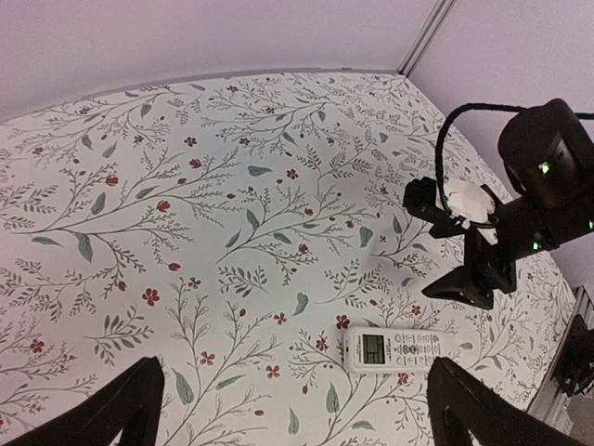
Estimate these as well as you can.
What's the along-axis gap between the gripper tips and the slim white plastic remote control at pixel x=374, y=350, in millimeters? Roughly 149 mm.
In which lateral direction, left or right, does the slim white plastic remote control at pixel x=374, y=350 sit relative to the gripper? Right, no doubt.
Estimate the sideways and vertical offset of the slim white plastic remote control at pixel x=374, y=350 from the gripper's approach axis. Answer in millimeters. It's 80 mm right and 157 mm down in the gripper's frame.
